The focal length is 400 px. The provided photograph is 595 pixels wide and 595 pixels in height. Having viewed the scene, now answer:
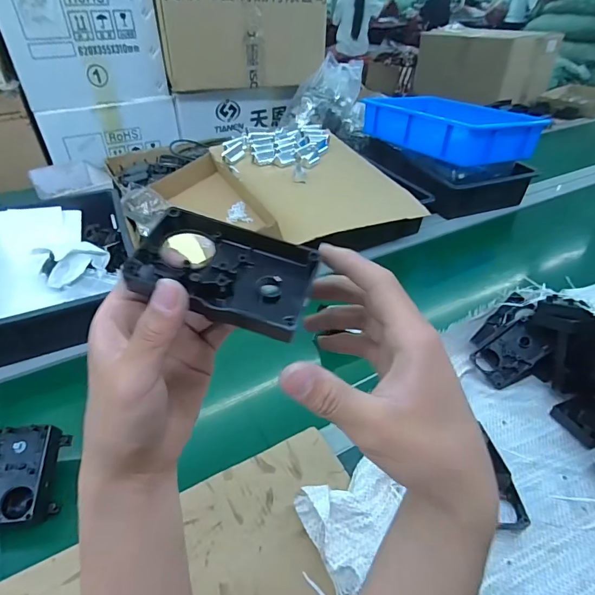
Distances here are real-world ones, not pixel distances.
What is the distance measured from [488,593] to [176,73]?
1.236 metres

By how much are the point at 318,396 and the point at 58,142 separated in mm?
1165

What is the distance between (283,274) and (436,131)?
2.695 feet

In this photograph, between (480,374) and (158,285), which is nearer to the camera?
(158,285)

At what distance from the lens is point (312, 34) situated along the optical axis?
44.69 inches

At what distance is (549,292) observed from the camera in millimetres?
572

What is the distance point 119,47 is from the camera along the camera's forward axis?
3.310 feet

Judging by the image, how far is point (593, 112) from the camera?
1.625m

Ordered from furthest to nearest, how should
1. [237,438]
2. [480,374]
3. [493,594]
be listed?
[480,374]
[237,438]
[493,594]

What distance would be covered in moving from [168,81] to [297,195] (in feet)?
1.722

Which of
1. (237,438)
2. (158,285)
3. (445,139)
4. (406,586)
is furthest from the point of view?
(445,139)

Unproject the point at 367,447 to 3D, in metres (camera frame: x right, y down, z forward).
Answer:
(0.036, 0.077, 0.205)

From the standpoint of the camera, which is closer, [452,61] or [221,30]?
[221,30]

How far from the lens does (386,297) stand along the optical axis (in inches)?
8.97

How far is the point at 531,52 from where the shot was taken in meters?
1.642

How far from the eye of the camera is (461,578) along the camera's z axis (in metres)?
0.228

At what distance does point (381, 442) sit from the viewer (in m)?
0.205

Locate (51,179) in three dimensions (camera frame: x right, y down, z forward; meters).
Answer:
(-0.644, -0.309, 1.044)

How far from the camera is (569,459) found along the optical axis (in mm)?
496

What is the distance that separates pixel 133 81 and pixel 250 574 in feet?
3.771

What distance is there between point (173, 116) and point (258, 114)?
262 mm

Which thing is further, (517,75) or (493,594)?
(517,75)

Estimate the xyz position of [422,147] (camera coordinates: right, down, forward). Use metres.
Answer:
(0.302, -0.364, 0.965)
